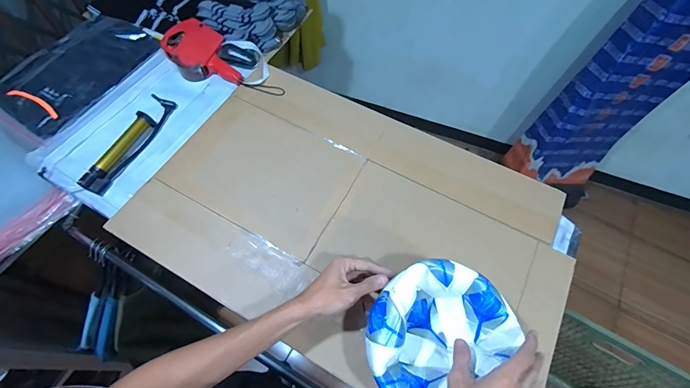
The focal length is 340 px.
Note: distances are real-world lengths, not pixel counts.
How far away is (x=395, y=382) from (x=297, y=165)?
44.5cm

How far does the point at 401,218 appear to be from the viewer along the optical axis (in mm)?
697

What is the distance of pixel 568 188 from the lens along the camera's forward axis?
1684 millimetres

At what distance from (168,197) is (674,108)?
2029 millimetres

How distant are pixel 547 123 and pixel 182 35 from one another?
137.4cm

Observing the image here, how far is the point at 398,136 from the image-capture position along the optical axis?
2.427 ft

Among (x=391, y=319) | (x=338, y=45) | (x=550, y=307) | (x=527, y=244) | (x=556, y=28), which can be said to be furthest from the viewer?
(x=338, y=45)

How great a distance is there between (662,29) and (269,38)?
123.2 cm

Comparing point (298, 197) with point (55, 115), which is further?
point (55, 115)

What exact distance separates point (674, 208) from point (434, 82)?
1390 mm

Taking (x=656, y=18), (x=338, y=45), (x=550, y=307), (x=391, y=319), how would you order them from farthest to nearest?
(x=338, y=45) > (x=656, y=18) > (x=550, y=307) > (x=391, y=319)

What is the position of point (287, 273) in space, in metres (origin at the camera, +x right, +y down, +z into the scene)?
(-0.103, 0.143, 0.610)

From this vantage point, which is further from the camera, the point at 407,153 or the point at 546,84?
the point at 546,84

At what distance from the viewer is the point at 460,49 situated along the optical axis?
1.701m

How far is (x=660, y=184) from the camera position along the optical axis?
5.548 ft

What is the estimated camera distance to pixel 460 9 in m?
1.603

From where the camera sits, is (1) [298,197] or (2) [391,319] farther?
(1) [298,197]

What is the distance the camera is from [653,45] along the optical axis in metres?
1.127

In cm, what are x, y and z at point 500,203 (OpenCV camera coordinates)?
(30.6, 1.9, 66.7)

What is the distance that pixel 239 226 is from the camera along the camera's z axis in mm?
643

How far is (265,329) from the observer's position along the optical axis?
466mm

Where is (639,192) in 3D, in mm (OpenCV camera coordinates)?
(1542, -6, 1781)

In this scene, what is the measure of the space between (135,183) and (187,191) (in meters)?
0.123
